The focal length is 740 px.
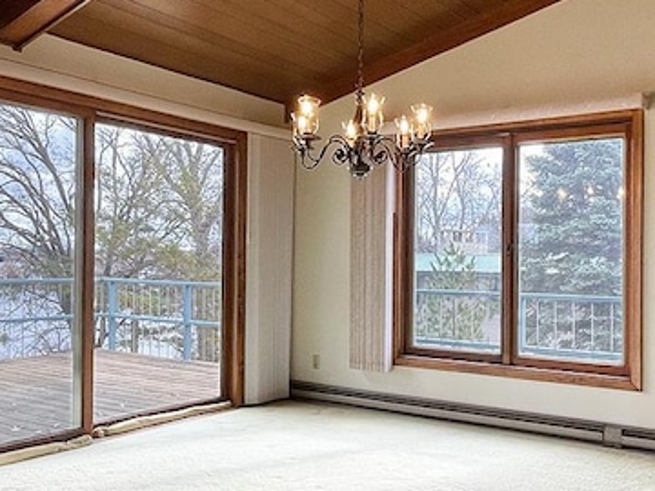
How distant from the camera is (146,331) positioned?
209 inches

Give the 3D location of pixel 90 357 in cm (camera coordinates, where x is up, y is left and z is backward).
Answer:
(-68, 145, -454)

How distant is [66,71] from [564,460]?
3.64 metres

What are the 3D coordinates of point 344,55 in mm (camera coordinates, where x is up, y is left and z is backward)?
(1389, -127, -5337)

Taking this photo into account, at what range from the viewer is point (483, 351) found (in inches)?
202

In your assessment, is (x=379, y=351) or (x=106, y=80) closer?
(x=106, y=80)

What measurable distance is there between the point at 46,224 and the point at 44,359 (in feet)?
2.63

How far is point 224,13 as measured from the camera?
14.5ft

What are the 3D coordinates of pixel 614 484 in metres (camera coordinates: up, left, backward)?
(-1.21, -1.45, -3.76)

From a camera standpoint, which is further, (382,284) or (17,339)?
(382,284)

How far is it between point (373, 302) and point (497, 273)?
926 millimetres

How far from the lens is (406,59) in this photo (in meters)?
5.34

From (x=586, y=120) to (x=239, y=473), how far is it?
9.76 feet

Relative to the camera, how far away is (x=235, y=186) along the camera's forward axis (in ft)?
18.3

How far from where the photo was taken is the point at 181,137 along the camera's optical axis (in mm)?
5224

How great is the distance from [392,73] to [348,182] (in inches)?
34.6

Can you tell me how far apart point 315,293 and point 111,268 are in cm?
167

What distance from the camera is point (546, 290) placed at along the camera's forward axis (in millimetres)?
4902

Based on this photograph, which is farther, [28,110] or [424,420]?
[424,420]

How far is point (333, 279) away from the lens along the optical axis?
18.8 ft

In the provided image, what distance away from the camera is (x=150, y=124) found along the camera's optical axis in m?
4.91
